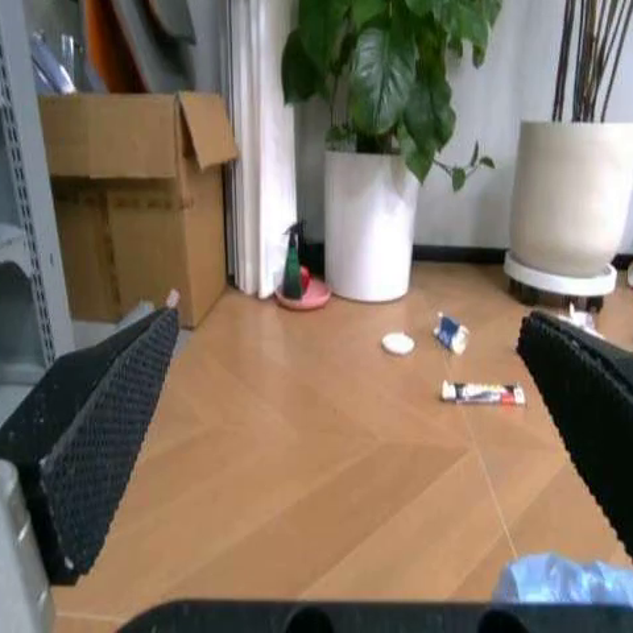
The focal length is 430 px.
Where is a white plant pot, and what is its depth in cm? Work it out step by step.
Position in the image: (372, 190)
Edges: (326, 225), (413, 230)
Size in pixels = sqrt((413 - 326)^2 + (230 - 225)^2) = 87 px
Actual size ≈ 31.9 cm
Depth = focal length * actual size / size in pixels = 430 * 31.9 / 87 = 157.7 cm
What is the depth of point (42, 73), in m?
1.344
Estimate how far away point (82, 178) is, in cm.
124.9
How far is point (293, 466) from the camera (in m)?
0.847
